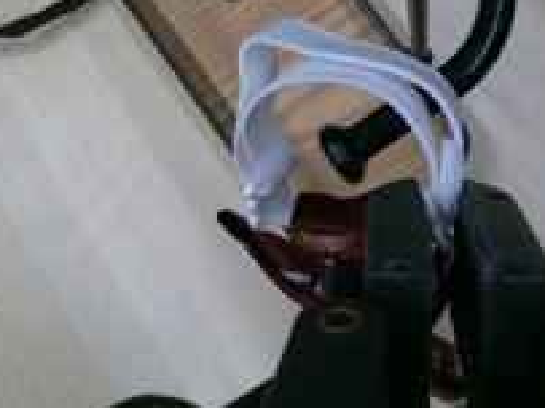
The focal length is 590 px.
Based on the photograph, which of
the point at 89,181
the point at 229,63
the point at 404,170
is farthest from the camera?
the point at 89,181

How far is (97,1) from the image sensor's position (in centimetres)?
33.9

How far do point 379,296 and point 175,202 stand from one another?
0.843 ft

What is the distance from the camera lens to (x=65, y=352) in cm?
33.0

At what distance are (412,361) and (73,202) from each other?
0.288 m

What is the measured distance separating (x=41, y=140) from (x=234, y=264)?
12.6 centimetres

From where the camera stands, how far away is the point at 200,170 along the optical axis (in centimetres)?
32.1

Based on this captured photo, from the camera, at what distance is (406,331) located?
74mm

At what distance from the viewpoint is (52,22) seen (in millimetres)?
344

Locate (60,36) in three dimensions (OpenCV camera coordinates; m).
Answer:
(-0.114, -0.093, 0.343)

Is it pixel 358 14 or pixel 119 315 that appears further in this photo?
pixel 119 315

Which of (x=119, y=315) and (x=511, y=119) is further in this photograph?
(x=119, y=315)

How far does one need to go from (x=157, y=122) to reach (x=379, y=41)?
0.416 ft

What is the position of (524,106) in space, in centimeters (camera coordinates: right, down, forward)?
(13.3, -5.2, 28.9)

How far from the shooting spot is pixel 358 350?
65 mm

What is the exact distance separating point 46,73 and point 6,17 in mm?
41

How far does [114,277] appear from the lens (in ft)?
1.074

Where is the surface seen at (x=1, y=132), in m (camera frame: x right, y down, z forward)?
(-0.144, -0.039, 0.346)

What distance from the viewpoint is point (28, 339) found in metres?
0.334

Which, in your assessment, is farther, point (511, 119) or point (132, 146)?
point (132, 146)

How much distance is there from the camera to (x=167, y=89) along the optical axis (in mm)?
328

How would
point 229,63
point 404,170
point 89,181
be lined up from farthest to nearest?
point 89,181 → point 229,63 → point 404,170
